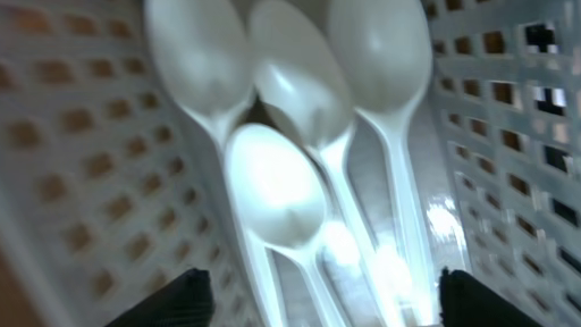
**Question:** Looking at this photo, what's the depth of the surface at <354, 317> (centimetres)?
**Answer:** 18.3 cm.

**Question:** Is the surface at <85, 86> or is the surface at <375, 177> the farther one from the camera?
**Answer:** The surface at <375, 177>.

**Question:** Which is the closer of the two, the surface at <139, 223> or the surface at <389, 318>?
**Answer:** The surface at <139, 223>.

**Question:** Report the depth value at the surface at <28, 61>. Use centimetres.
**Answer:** 9.5 cm.

